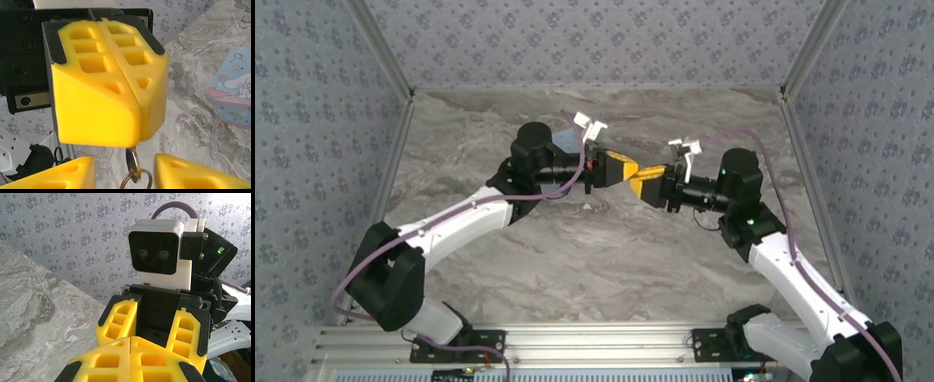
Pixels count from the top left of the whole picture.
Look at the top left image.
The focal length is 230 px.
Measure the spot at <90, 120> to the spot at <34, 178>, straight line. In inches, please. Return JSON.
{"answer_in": 1.0}
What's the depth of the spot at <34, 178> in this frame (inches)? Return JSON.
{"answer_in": 2.9}
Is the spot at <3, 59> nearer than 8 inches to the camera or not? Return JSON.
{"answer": true}
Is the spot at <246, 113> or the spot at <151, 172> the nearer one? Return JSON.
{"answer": "spot at <246, 113>"}
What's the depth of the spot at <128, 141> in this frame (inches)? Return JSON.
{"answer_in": 3.1}
